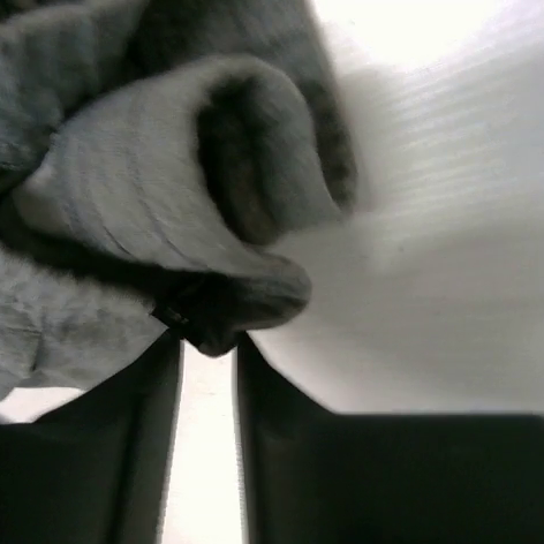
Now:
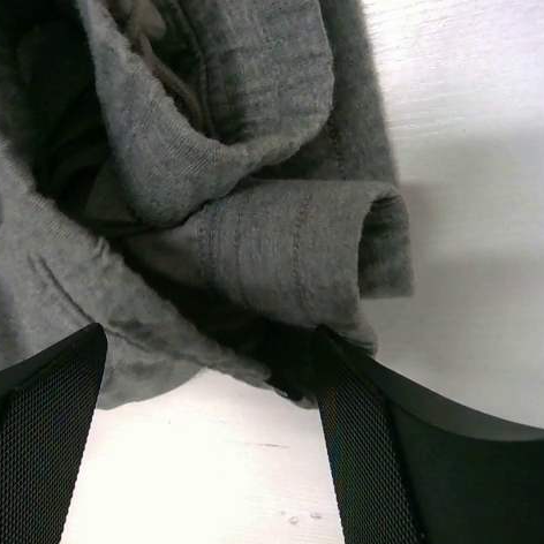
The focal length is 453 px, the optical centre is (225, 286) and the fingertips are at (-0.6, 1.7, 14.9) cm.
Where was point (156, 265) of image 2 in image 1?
[33, 221]
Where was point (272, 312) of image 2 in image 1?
[152, 258]
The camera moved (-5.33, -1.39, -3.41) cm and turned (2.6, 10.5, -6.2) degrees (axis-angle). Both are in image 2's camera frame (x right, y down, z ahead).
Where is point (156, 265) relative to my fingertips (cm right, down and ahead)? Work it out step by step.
Match in image 1: (33, 221)
Lens distortion: small
Without the rotation = (33, 221) rotated by (-2.6, -10.5, 6.2) degrees = (-64, 209)
Parallax in x = -64 - 156 = -220 px
Pixels from centre = -64 - 225 = -289 px
Depth = (focal length * move right - pixels from centre * move ahead) / parallax = (453 * (-5.33) - (-289) * (-3.41)) / (-220) = (-2414.49 - 985.49) / (-220) = -3399.98 / (-220) = 15.5 cm
Right of the camera = (x - centre x) * depth / focal length = (156 - 225) * 15.5 / 453 = -2.4 cm
Down from the camera = (y - centre y) * depth / focal length = (265 - 286) * 15.5 / 453 = -0.7 cm
Offset = (right, down, depth) - fingertips = (-2.4, -0.7, 15.5) - (-0.6, 1.7, 14.9) = (-1.8, -2.4, 0.6) cm
Between the fingers? no
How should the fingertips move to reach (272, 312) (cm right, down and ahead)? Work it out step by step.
Match in image 1: (152, 258)
Lens distortion: small
Without the rotation = (152, 258) rotated by (-2.6, -10.5, 6.2) degrees = (66, 265)
Parallax in x = 66 - 272 = -206 px
Pixels from centre = 66 - 225 = -159 px
Depth = (focal length * move right - pixels from centre * move ahead) / parallax = (453 * (-5.33) - (-159) * (-3.41)) / (-206) = (-2414.49 - 542.19) / (-206) = -2956.68 / (-206) = 14.4 cm
Right of the camera = (x - centre x) * depth / focal length = (272 - 225) * 14.4 / 453 = 1.5 cm
Down from the camera = (y - centre y) * depth / focal length = (312 - 286) * 14.4 / 453 = 0.8 cm
Offset = (right, down, depth) - fingertips = (1.5, 0.8, 14.4) - (-0.6, 1.7, 14.9) = (2.1, -0.9, -0.5) cm
Between the fingers? maybe
